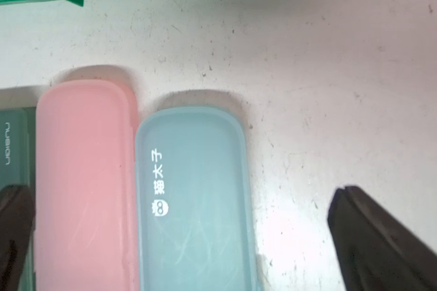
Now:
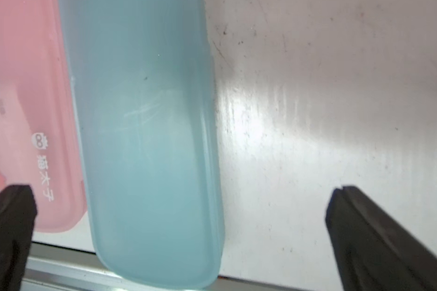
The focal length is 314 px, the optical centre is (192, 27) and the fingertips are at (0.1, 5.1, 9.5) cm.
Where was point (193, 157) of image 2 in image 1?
out of view
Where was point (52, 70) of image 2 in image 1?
[126, 289]
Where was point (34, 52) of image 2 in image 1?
[111, 272]
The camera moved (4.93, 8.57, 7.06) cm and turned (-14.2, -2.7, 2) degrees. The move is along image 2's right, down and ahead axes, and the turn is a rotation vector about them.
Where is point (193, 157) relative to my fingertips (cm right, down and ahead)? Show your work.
Same point in image 1: out of view, so can't triangulate
Depth ≈ 16.1 cm
Right of the camera ≈ 0.1 cm
Down from the camera ≈ 6.3 cm
From the fingertips = (right, down, depth) − fingertips = (0.1, 6.3, 16.1) − (0.1, 5.1, 9.5) = (0.0, 1.2, 6.6) cm
Would closing now pinch that exact spot? no
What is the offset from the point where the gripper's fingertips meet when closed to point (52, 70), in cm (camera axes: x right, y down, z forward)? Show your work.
Same point in image 1: (126, 289)
Lens distortion: small, but non-square pixels can throw off triangulation
Depth ≈ 17.7 cm
Right of the camera ≈ -7.8 cm
Down from the camera ≈ 2.3 cm
From the fingertips = (right, down, depth) − fingertips = (-7.8, 2.3, 17.7) − (0.1, 5.1, 9.5) = (-7.9, -2.8, 8.2) cm
Would closing now pinch that exact spot? no
